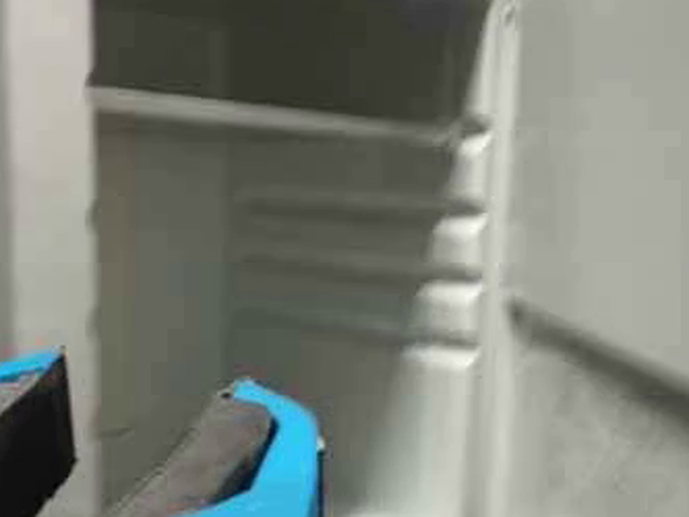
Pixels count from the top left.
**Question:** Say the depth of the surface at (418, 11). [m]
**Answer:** 0.592 meters

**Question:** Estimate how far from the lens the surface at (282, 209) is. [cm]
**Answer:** 71.7 centimeters

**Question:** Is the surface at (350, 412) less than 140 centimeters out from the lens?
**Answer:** yes

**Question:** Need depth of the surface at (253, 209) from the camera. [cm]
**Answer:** 74.1 centimeters

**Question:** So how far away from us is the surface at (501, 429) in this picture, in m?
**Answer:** 0.584 meters

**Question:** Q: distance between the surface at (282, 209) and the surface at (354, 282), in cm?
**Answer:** 9.2 centimeters

